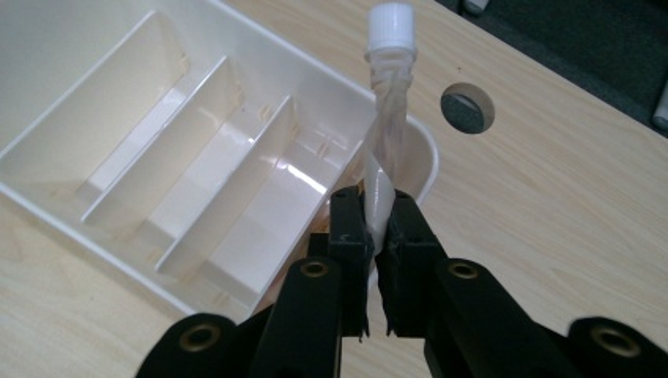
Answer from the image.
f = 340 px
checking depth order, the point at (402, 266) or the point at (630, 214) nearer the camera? Pretty sure it's the point at (402, 266).
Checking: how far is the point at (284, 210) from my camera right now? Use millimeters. That's 249 millimetres.
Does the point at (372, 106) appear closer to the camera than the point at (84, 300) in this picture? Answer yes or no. Yes.
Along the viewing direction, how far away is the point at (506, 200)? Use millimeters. It's roughly 274 millimetres from the lens.
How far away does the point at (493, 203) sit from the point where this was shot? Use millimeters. Somewhere near 272 millimetres.
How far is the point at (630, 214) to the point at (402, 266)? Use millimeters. I get 313 millimetres.
